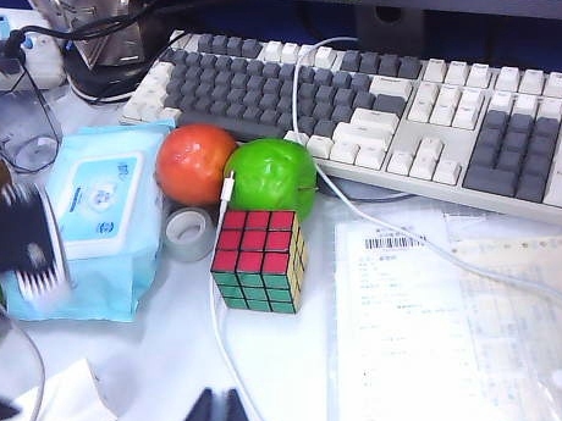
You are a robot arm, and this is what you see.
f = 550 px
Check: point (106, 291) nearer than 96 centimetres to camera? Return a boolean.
True
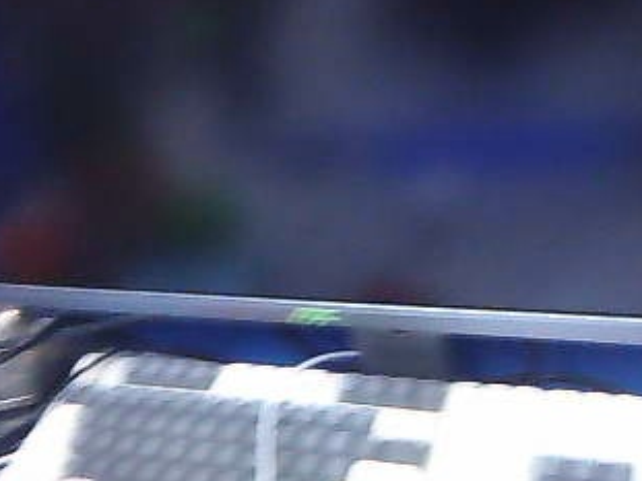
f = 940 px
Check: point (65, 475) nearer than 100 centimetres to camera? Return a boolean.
True
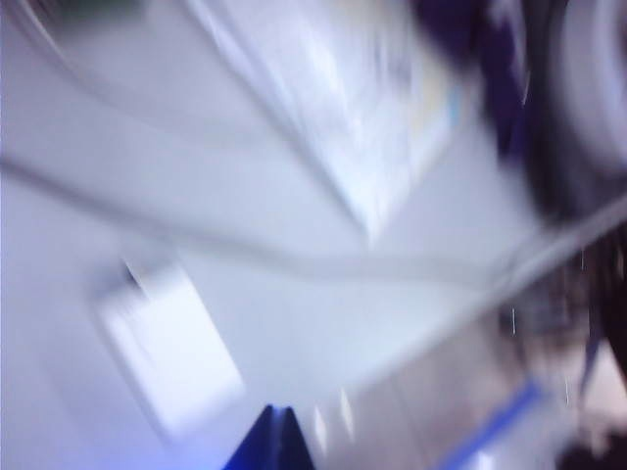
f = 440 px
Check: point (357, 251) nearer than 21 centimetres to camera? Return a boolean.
False
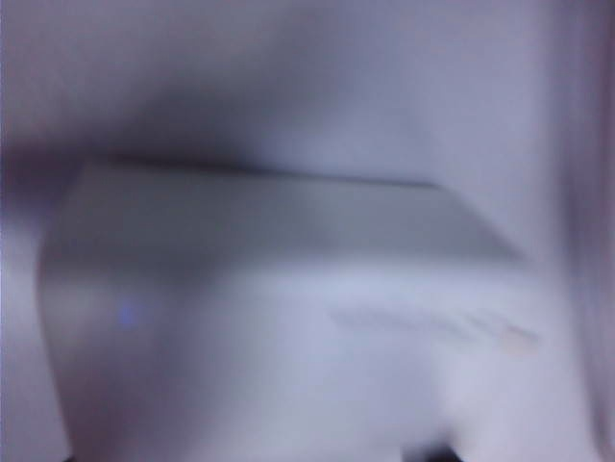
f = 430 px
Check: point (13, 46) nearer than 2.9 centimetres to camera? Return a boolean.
False
